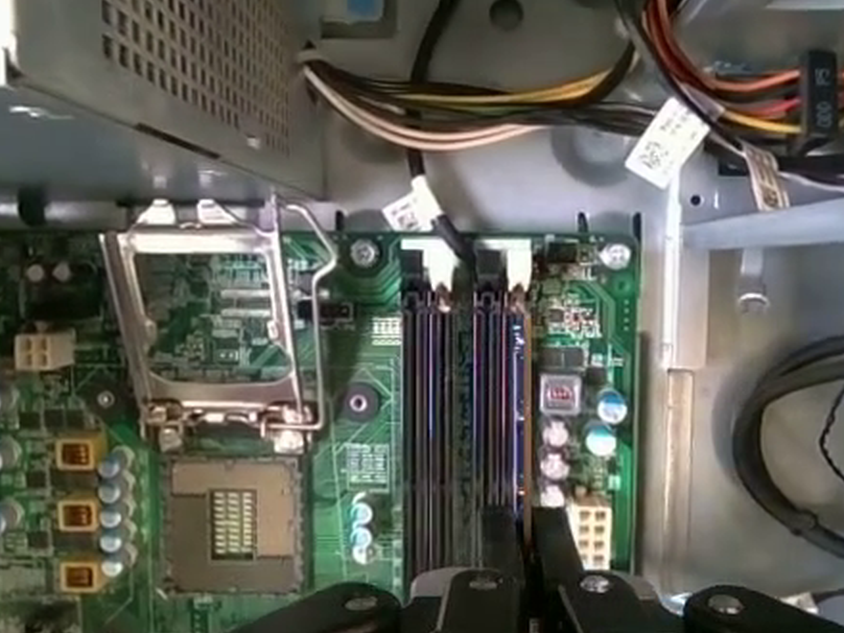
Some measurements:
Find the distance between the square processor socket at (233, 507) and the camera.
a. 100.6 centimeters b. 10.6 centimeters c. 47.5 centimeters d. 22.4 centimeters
d

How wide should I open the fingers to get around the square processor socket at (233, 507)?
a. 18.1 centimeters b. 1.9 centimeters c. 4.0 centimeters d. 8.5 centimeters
c

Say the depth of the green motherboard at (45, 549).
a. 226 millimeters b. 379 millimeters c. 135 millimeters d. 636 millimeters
a

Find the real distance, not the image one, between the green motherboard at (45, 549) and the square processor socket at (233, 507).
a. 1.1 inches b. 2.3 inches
b

